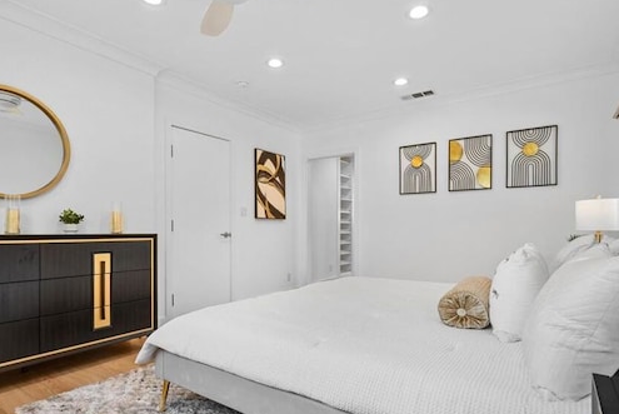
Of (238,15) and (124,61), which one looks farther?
(124,61)

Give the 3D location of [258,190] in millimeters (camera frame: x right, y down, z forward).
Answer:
(-680, -211, 5019)

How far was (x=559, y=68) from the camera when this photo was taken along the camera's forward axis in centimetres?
376

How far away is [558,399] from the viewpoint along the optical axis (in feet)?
3.59

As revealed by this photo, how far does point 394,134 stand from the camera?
492cm

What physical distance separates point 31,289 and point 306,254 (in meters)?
3.67

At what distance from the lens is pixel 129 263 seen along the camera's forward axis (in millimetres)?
2990

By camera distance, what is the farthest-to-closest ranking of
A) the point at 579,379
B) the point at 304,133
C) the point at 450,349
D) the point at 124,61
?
the point at 304,133 > the point at 124,61 > the point at 450,349 > the point at 579,379

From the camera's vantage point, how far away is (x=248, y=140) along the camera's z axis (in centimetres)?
493

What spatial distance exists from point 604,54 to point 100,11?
4.17 meters

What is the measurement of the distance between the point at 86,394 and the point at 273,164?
143 inches

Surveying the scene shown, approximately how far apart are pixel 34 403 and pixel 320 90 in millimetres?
3717

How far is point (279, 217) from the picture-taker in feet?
17.5

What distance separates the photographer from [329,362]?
144cm

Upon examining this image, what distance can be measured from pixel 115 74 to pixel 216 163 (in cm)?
144

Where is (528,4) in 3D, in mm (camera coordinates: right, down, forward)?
(1501, -1389, 2707)

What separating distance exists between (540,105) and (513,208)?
3.54 ft

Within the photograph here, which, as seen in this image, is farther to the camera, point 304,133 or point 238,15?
point 304,133

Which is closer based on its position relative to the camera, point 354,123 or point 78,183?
point 78,183

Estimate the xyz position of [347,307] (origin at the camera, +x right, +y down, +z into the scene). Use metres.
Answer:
(0.22, 0.59, 2.25)

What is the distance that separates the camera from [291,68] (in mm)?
3737

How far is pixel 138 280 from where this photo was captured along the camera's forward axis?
10.00 feet

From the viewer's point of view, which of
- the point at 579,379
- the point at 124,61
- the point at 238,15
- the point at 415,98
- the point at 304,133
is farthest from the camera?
the point at 304,133
